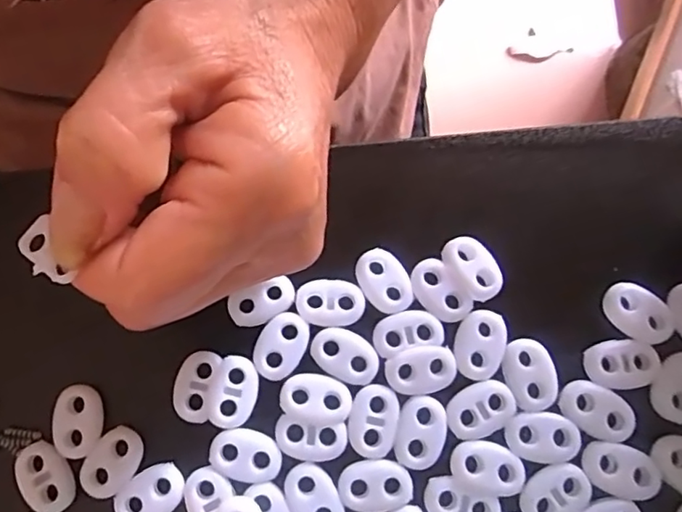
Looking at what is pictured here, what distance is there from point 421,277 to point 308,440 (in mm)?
64

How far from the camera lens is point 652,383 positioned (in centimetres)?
19.3

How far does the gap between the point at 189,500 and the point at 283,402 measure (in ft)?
0.14

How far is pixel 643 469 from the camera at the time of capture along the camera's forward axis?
0.606ft

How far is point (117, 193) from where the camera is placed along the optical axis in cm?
12.3

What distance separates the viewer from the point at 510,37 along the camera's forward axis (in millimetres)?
1079

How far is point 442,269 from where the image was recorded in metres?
0.19

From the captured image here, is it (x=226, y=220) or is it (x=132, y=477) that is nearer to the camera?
(x=226, y=220)

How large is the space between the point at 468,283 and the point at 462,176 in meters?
0.04

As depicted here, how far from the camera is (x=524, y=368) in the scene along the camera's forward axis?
7.49 inches

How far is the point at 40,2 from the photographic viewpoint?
19.1 centimetres

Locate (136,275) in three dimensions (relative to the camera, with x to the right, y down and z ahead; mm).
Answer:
(-46, 4, 125)

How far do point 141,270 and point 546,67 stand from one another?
1101mm

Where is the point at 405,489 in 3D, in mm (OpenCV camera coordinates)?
(19, 72, 180)

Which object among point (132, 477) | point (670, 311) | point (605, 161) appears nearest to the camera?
point (132, 477)

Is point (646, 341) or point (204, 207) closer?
point (204, 207)

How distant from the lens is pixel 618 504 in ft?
0.60

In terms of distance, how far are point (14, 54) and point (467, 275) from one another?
0.19m

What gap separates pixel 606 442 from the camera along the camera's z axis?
0.611ft

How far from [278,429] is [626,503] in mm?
107

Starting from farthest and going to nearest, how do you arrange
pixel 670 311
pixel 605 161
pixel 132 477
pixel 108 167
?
pixel 605 161, pixel 670 311, pixel 132 477, pixel 108 167

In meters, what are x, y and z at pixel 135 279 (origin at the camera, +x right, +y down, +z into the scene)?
(-0.046, 0.005, 0.125)
